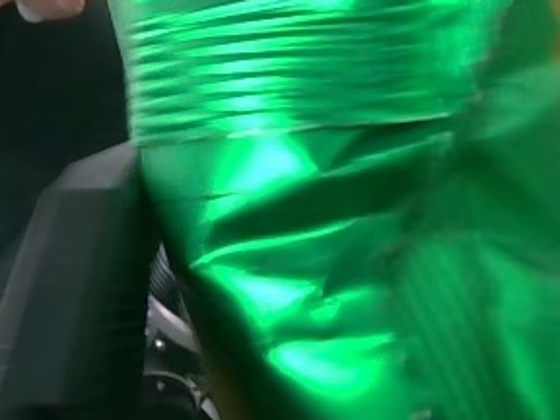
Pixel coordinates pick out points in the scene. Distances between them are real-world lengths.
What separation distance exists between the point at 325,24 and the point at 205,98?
1.4 centimetres

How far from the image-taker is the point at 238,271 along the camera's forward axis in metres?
0.072

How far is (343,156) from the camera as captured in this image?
0.068 metres

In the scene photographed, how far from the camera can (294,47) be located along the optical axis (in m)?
0.069

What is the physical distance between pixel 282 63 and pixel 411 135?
0.013 meters

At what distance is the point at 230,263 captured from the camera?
0.237ft

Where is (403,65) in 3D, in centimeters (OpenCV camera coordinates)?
(1.1, -1.3, 6.7)

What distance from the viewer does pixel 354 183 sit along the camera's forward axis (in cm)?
6.8

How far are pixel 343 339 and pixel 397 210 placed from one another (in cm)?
1.2

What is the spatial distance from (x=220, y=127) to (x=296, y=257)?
14 millimetres

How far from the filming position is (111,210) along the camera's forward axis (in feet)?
0.247

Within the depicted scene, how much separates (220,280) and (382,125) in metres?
0.021

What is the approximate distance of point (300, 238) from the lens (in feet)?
0.229

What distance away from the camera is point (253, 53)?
0.071 metres

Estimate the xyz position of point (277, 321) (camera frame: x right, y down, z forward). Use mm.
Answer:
(0, 10, 70)

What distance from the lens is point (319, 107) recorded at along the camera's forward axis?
2.71 inches

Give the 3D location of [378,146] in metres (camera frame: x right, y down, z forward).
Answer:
(0.009, -0.006, 0.068)
